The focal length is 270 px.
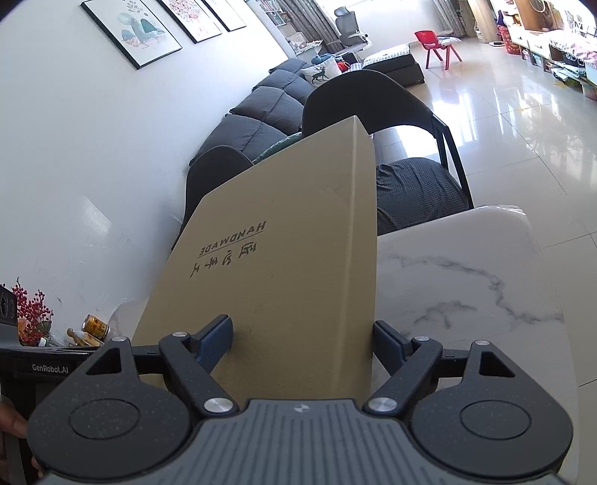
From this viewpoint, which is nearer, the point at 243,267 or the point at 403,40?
the point at 243,267

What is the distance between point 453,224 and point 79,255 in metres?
1.135

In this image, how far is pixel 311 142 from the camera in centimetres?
23.9

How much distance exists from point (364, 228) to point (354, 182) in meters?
0.034

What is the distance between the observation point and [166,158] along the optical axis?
125.8 cm

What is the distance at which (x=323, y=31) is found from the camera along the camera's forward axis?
325.8 centimetres

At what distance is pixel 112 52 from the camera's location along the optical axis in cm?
94.8

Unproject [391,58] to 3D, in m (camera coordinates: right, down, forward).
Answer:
(0.919, -2.018, 2.187)

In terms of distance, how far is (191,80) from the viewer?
4.876ft

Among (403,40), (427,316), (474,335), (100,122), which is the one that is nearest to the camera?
(474,335)

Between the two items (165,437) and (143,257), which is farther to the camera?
(143,257)

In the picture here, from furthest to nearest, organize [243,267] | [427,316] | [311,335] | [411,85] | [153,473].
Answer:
[411,85]
[427,316]
[243,267]
[311,335]
[153,473]

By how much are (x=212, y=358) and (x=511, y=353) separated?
28.0 centimetres

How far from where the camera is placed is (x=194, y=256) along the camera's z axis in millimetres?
234

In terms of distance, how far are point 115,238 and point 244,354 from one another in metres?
1.102

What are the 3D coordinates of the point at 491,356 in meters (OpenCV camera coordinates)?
(0.065, 0.034, 0.075)

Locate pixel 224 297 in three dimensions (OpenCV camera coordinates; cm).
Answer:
(-4.9, 2.5, 17.3)

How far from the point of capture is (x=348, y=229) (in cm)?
14.9

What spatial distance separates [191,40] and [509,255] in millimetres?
2336

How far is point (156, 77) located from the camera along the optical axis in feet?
4.025

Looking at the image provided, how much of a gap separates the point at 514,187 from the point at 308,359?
5.137 feet

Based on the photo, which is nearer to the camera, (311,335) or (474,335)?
(311,335)

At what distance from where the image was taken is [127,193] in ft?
3.400
